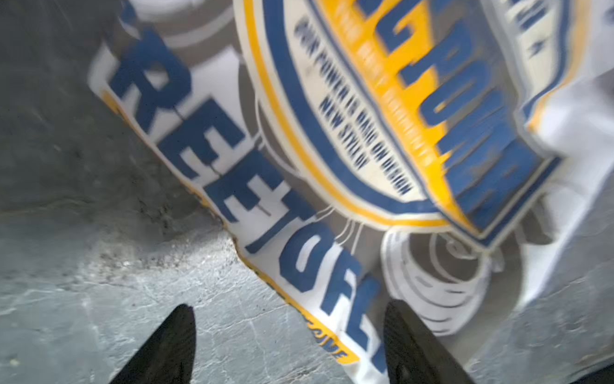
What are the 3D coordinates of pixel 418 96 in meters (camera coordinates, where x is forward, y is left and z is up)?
(0.118, -0.042, 0.035)

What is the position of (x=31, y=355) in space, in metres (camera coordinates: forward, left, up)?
(0.119, 0.104, -0.057)

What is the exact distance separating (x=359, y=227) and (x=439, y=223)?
0.040m

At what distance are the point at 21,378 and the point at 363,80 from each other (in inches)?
6.48

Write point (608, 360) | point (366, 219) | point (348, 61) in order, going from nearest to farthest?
1. point (348, 61)
2. point (366, 219)
3. point (608, 360)

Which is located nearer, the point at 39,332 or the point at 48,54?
the point at 48,54

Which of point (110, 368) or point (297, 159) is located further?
point (110, 368)

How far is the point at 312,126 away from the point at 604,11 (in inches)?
5.11

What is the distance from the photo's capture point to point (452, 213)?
144 millimetres

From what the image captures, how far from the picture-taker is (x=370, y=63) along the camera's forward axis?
0.353 feet

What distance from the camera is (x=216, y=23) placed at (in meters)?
0.087

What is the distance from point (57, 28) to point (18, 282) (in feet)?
0.280

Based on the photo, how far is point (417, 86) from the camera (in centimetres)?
11.7

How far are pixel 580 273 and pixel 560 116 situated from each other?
6.06 inches

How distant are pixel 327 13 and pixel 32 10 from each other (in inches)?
3.82

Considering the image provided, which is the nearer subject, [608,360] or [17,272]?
[17,272]

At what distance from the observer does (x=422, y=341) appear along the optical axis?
0.252 ft

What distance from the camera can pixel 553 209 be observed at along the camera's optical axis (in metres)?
0.147

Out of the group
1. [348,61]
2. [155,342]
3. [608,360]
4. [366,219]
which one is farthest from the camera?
[608,360]

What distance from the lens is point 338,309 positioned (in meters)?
0.126

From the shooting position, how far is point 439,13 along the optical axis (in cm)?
10.8

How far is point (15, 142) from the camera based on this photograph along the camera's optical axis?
99 millimetres

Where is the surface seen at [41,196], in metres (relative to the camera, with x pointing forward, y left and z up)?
(0.106, 0.094, -0.001)
